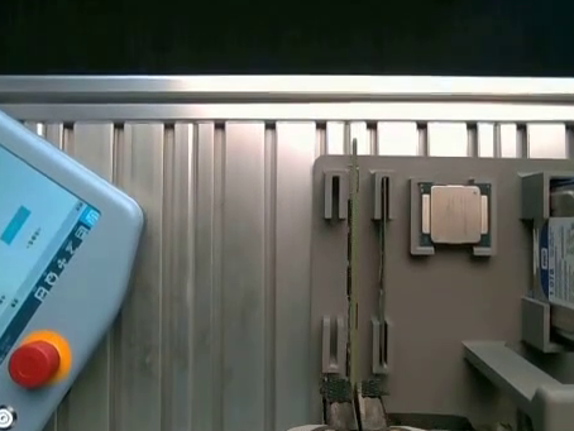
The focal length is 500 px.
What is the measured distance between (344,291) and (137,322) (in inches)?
6.37

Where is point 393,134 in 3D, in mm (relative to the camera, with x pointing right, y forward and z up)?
(84, 386, 64)

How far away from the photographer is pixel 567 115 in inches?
14.84

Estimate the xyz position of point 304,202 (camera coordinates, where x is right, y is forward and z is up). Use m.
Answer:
(0.014, 0.389, 0.010)

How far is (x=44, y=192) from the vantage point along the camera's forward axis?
36.4 cm

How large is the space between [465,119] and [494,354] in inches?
7.07

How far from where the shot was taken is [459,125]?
1.257 ft

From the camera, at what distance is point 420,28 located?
1213mm

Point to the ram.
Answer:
[354,273]

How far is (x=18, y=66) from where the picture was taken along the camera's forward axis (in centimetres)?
125.5

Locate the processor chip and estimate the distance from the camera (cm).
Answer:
(453, 211), 36.0 cm

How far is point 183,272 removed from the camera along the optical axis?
15.53 inches

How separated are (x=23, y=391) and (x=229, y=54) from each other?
101.3 cm

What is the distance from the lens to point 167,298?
0.40 metres

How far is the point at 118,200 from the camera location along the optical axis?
0.36 meters

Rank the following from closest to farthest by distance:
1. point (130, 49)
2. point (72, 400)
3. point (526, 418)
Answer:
point (526, 418) < point (72, 400) < point (130, 49)

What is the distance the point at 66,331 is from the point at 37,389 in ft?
0.15

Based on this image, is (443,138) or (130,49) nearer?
(443,138)

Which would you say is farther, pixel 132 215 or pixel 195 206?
pixel 195 206
